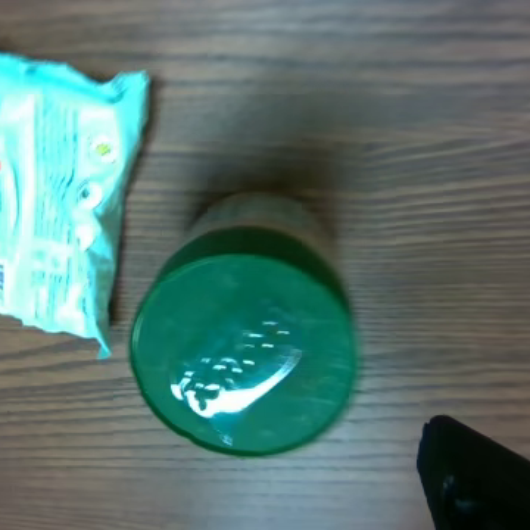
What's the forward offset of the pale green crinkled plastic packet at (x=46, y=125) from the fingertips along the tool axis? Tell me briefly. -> 11.2 centimetres forward.
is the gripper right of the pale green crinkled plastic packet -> Yes.
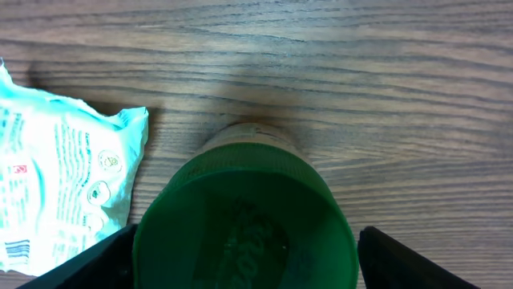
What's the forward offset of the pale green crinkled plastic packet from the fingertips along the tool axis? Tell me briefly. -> 4.1 centimetres forward.
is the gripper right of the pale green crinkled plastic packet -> Yes.
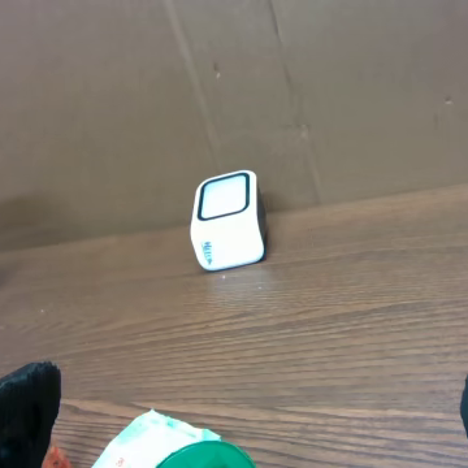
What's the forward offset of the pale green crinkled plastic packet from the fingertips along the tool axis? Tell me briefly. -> 13.2 centimetres forward.
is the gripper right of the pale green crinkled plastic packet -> Yes.
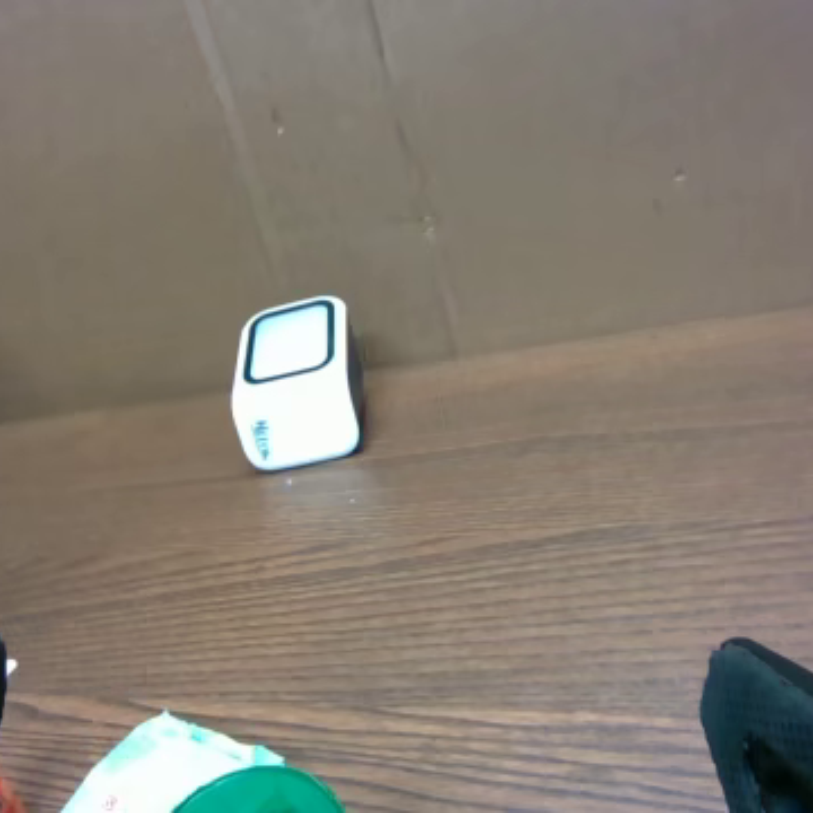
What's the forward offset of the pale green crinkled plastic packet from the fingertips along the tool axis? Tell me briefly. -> 13.5 centimetres forward.
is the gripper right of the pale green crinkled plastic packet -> Yes.
